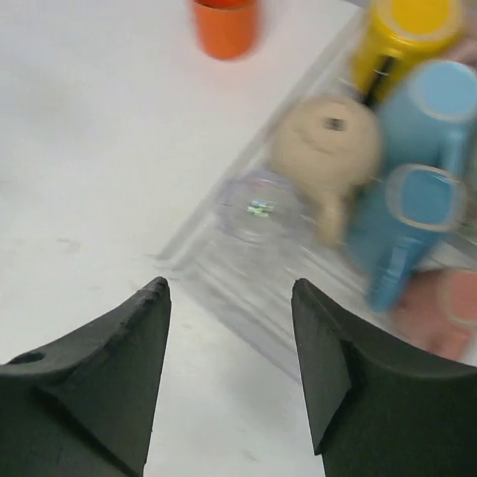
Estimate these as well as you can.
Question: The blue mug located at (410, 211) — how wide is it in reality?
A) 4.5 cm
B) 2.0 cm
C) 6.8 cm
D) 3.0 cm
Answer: C

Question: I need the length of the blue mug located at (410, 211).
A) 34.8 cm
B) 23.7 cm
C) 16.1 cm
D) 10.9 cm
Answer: D

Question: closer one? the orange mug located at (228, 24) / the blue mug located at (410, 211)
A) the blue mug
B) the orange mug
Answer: A

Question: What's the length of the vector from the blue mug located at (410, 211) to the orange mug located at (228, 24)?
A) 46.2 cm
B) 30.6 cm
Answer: B

